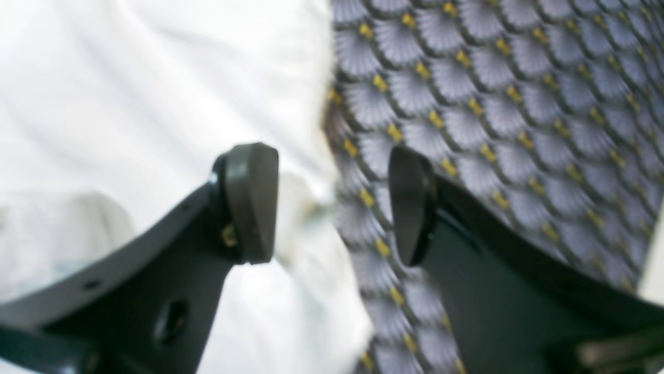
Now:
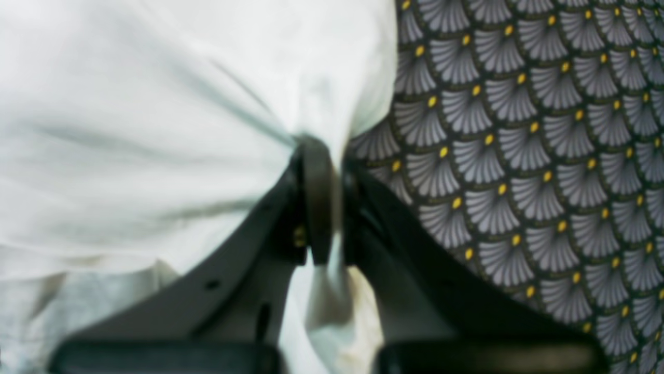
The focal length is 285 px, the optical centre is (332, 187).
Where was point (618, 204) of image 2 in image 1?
[540, 136]
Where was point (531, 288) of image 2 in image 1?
hidden
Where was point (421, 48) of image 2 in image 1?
out of view
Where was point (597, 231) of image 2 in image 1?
[521, 160]
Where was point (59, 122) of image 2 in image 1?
out of view
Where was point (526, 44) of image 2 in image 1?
out of view
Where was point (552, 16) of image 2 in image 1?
out of view
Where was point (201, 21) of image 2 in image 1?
out of view
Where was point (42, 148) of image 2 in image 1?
out of view
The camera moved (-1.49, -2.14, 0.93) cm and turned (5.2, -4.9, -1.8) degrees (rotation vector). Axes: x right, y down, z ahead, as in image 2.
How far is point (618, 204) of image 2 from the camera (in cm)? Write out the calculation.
Same point in image 1: (540, 136)
Lens distortion: small
Without the rotation = (540, 136) rotated by (-5.2, 4.9, 1.8) degrees = (578, 167)
Disparity in x = 578 − 618 = -40 px
Pixels from centre = 578 − 332 = 246 px
Depth = (focal length × move right − pixels from centre × move ahead) / disparity = (285 × (-1.49) − 246 × 0.93) / (-40) = (-424.65 − 228.78) / (-40) = -653.43 / (-40) = 16.3 cm
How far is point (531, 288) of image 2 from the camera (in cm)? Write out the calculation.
Same point in image 1: hidden, so can't triangulate
Depth by eye ≈ 15.0 cm
